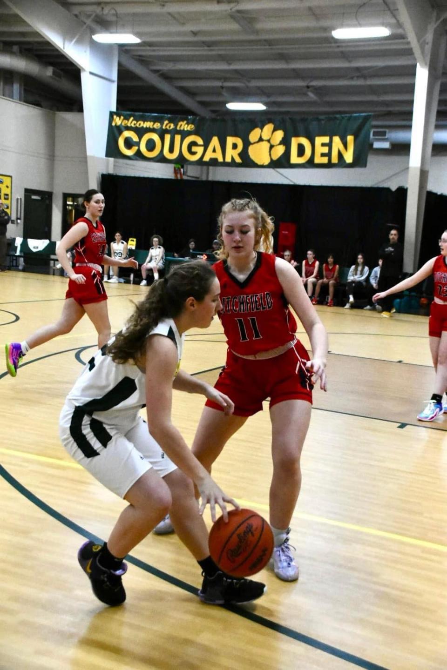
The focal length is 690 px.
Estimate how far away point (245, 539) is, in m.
2.533
